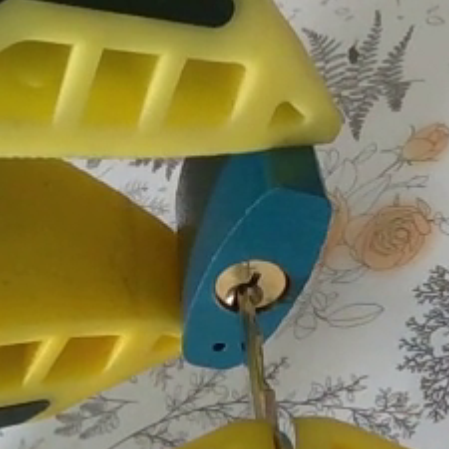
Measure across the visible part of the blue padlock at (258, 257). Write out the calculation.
Actual size ≈ 2.0 cm
Edges: (183, 260), (319, 256)
Size in pixels = √((319 - 183)² + (260 - 256)²) = 136 px
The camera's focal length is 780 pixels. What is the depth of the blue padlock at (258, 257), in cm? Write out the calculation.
Depth = focal length × actual size / size in pixels = 780 × 2.0 / 136 = 11.5 cm
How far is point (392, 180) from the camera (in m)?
0.283
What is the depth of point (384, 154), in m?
0.293
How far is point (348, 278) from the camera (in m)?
0.265
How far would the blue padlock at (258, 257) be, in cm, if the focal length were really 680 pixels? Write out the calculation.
Depth = focal length × actual size / size in pixels = 680 × 2.0 / 136 = 10.0 cm
